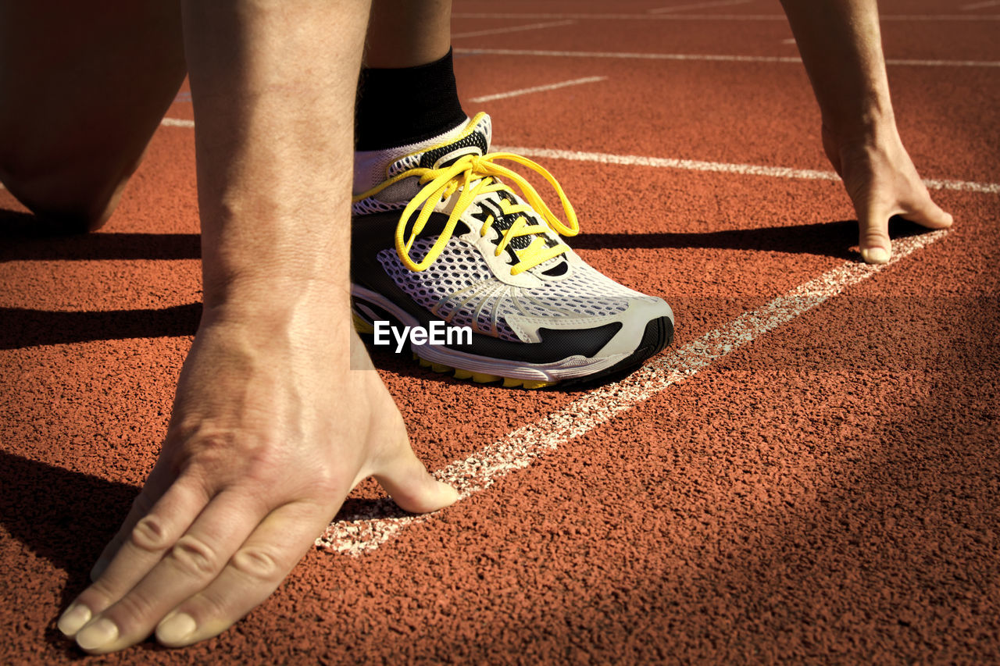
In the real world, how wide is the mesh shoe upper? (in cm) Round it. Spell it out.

Eleven centimetres

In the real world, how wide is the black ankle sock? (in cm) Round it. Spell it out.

Seven centimetres

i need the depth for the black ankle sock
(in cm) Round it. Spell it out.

Eighty-four centimetres

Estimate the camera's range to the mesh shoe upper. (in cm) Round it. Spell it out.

Eighty-two centimetres

